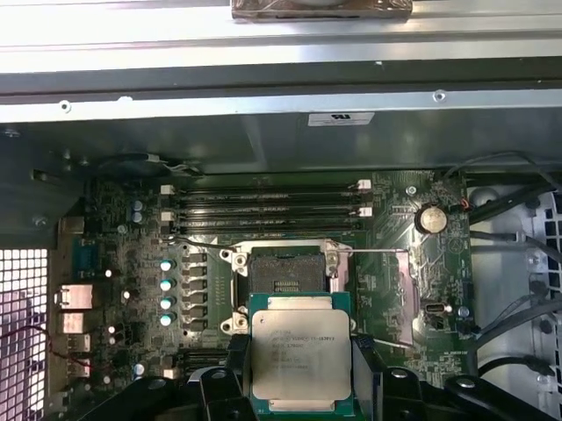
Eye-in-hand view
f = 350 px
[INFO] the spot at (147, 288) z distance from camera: 10.7 inches.
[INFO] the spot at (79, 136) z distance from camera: 7.0 inches.
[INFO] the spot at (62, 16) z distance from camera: 12.2 inches.
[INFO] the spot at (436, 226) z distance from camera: 10.4 inches.
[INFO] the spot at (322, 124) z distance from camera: 6.8 inches.
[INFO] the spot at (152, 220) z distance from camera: 10.8 inches.
